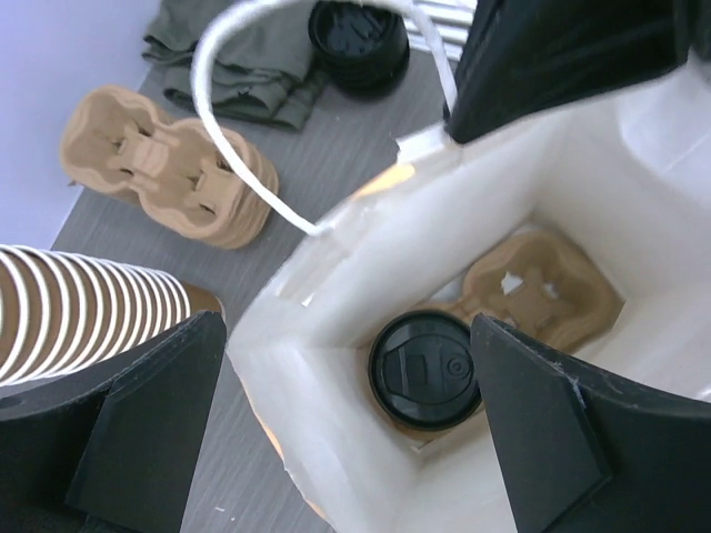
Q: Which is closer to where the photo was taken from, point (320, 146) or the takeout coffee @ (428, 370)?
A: The nearer one is the takeout coffee @ (428, 370).
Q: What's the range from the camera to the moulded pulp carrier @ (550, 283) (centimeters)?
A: 37.4 centimeters from the camera.
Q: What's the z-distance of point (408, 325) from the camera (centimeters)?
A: Roughly 31.7 centimeters from the viewpoint.
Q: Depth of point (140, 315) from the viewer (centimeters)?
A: Roughly 33.7 centimeters from the viewpoint.
